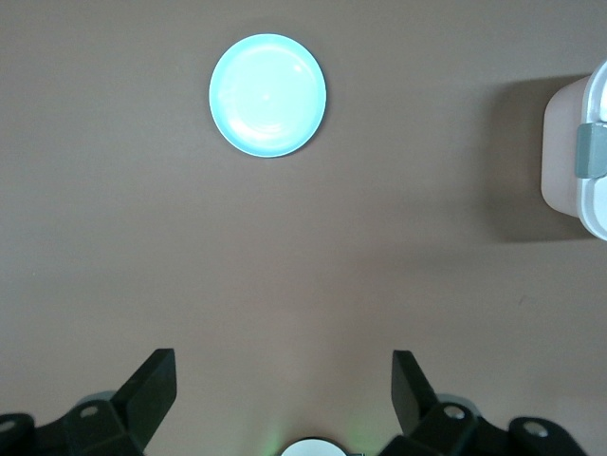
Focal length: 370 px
Camera distance of the spot at column 404, row 286?
About 64.0 centimeters.
Is the distance from the camera to the spot at column 402, row 246 smaller than the distance from the camera to the spot at column 116, row 425?
No.
Who's closer to the camera, the spot at column 329, row 389 or the spot at column 333, row 114?
The spot at column 333, row 114.
Can you measure the spot at column 310, row 302 to the spot at column 402, row 246?
About 18.8 centimeters.
